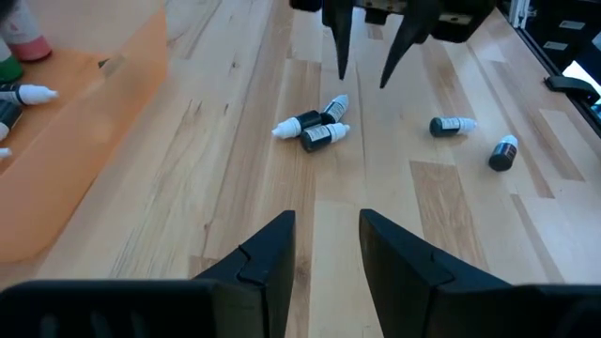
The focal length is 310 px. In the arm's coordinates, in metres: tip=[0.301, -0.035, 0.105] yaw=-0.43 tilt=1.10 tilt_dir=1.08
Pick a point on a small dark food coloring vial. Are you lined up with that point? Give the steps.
Small dark food coloring vial: at (447, 127)
Going straight down, the gripper lands at: (297, 322)
Offset right in the picture ≈ 0.144 m
Offset up in the picture ≈ 0.177 m
Picture right, in the arm's axes = (cos(yaw), sin(yaw)) = (cos(-0.43), sin(-0.43)) = (0.909, -0.417)
Picture up, in the arm's axes = (-sin(yaw), cos(yaw)) = (0.417, 0.909)
Move = offset right × picture right + offset up × picture up = 0.144 × (0.909, -0.417) + 0.177 × (0.417, 0.909) = (0.205, 0.101) m
Target = tip + move = (0.301, -0.035) + (0.205, 0.101) = (0.506, 0.066) m
Distance to move = √(0.205² + 0.101²) = 0.229 m
Lined up (within 0.02 m)? 0.229 ≥ 0.02, so no
